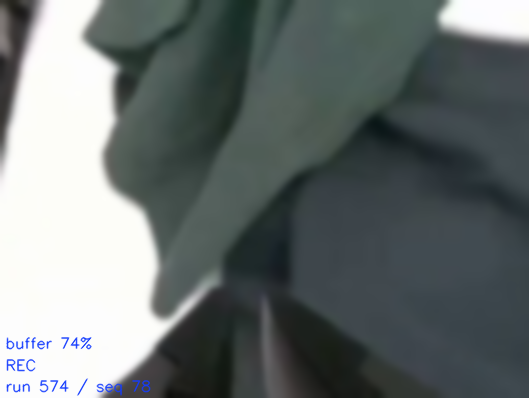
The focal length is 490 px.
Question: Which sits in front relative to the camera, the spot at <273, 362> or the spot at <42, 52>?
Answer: The spot at <273, 362>

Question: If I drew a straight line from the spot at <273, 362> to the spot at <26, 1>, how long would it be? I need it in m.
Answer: 0.355 m

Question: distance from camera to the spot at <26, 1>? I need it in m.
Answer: 0.347 m

